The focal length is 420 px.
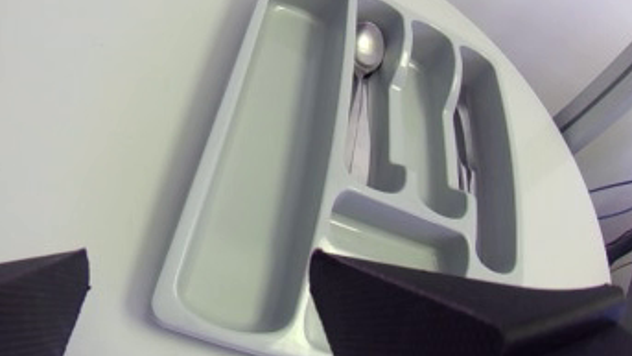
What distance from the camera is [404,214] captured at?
308 millimetres

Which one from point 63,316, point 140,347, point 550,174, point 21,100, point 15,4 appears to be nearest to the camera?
point 63,316

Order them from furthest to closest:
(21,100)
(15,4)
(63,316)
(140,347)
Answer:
(15,4) > (21,100) > (140,347) > (63,316)

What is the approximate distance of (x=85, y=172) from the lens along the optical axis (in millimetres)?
260

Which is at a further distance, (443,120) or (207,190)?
(443,120)

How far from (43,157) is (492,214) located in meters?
0.39

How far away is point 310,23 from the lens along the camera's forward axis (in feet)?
1.41

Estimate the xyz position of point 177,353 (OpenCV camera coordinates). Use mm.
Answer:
(-80, 111, 235)

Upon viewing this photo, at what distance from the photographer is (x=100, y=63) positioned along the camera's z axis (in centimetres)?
30.5

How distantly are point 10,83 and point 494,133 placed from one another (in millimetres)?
464

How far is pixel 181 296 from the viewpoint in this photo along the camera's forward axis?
0.738ft

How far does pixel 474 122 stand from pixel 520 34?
1.334 ft

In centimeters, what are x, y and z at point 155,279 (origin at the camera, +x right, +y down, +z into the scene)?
(-10.0, 6.7, 25.0)

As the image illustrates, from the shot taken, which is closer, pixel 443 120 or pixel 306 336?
pixel 306 336

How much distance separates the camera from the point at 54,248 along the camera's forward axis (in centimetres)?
22.8

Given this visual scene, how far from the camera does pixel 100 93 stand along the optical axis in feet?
0.96

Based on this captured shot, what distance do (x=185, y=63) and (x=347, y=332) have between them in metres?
0.31

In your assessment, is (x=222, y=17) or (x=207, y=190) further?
(x=222, y=17)

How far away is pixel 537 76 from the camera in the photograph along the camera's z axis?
799mm

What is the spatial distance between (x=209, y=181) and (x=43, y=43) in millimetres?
207

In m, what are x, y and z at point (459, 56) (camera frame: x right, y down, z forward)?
(0.162, -0.126, 0.426)

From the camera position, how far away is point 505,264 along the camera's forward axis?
1.137ft

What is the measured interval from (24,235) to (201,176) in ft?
0.41
